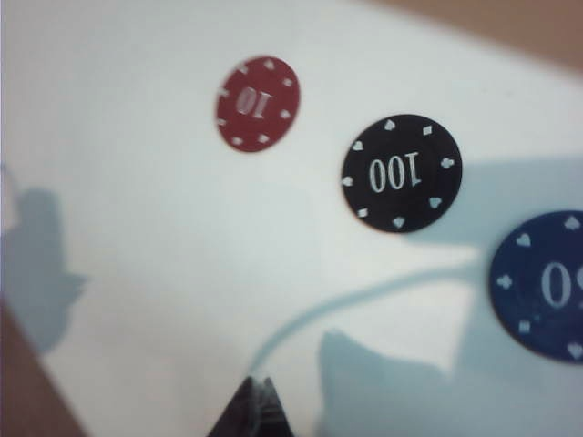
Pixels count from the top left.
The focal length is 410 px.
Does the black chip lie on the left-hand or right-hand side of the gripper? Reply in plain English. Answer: right
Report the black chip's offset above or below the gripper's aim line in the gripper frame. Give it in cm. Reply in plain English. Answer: 2.4 cm up in the tool frame.
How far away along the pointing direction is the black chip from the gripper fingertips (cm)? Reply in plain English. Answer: Around 6.0 cm to go.
